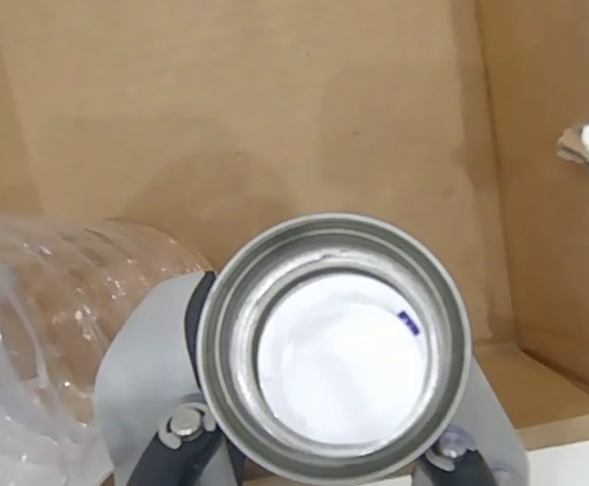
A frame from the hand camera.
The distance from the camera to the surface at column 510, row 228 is 0.175 meters.
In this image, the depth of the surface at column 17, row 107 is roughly 0.193 meters.
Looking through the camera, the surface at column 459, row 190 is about 0.183 meters away.
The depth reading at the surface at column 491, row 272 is 0.181 meters.
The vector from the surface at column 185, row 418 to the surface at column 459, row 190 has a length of 0.130 meters.
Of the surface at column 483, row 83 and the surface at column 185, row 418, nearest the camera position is the surface at column 185, row 418.
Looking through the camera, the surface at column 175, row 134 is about 0.190 meters away.
